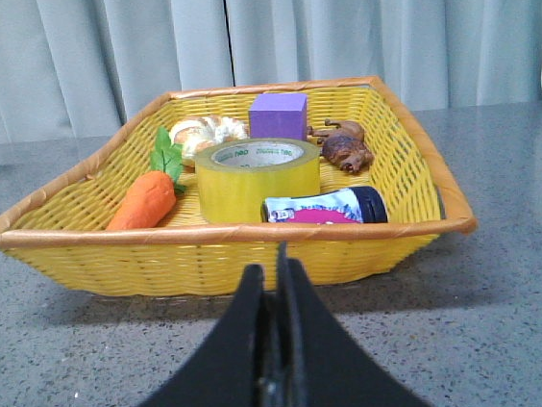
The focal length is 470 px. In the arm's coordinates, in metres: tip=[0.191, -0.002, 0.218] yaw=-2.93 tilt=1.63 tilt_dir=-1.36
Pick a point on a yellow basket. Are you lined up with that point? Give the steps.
Yellow basket: at (211, 259)
Where the gripper would land if lowered straight down: below the image
Error right in the image ≈ -0.044 m
Error up in the image ≈ 0.142 m
Image right, in the arm's axes = (cos(yaw), sin(yaw)) = (cos(-2.93), sin(-2.93)) = (-0.978, -0.210)
Image up, in the arm's axes = (-sin(yaw), cos(yaw)) = (0.210, -0.978)
Move = error right × image right + error up × image up = -0.044 × (-0.978, -0.210) + 0.142 × (0.210, -0.978) = (0.073, -0.130) m
New position = tip + move = (0.191, -0.002) + (0.073, -0.130) = (0.264, -0.132) m
Distance to move = √(0.073² + (-0.130)²) = 0.149 m
Lined up (within 0.02 m)? 0.149 ≥ 0.02, so no
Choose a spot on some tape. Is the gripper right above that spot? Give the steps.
Tape: at (257, 179)
Where the gripper would land if lowered straight down: below the image
Error right in the image ≈ -0.020 m
Error up in the image ≈ 0.250 m
Image right, in the arm's axes = (cos(yaw), sin(yaw)) = (cos(-2.93), sin(-2.93)) = (-0.978, -0.210)
Image up, in the arm's axes = (-sin(yaw), cos(yaw)) = (0.210, -0.978)
Move = error right × image right + error up × image up = -0.020 × (-0.978, -0.210) + 0.250 × (0.210, -0.978) = (0.072, -0.240) m
New position = tip + move = (0.191, -0.002) + (0.072, -0.240) = (0.263, -0.242) m
Distance to move = √(0.072² + (-0.240)²) = 0.251 m
Lined up (within 0.02 m)? 0.251 ≥ 0.02, so no
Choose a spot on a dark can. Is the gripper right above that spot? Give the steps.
Dark can: at (326, 207)
Where the gripper would land if lowered straight down: below the image
Error right in the image ≈ 0.027 m
Error up in the image ≈ 0.184 m
Image right, in the arm's axes = (cos(yaw), sin(yaw)) = (cos(-2.93), sin(-2.93)) = (-0.978, -0.210)
Image up, in the arm's axes = (-sin(yaw), cos(yaw)) = (0.210, -0.978)
Move = error right × image right + error up × image up = 0.027 × (-0.978, -0.210) + 0.184 × (0.210, -0.978) = (0.012, -0.186) m
New position = tip + move = (0.191, -0.002) + (0.012, -0.186) = (0.203, -0.188) m
Distance to move = √(0.012² + (-0.186)²) = 0.186 m
Lined up (within 0.02 m)? 0.186 ≥ 0.02, so no
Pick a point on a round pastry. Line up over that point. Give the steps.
Round pastry: at (209, 131)
Where the gripper would land if lowered straight down: below the image
Error right in the image ≈ -0.080 m
Error up in the image ≈ 0.426 m
Image right, in the arm's axes = (cos(yaw), sin(yaw)) = (cos(-2.93), sin(-2.93)) = (-0.978, -0.210)
Image up, in the arm's axes = (-sin(yaw), cos(yaw)) = (0.210, -0.978)
Move = error right × image right + error up × image up = -0.080 × (-0.978, -0.210) + 0.426 × (0.210, -0.978) = (0.168, -0.400) m
New position = tip + move = (0.191, -0.002) + (0.168, -0.400) = (0.359, -0.402) m
Distance to move = √(0.168² + (-0.400)²) = 0.434 m
Lined up already (within 0.02 m)? 0.434 ≥ 0.02, so no
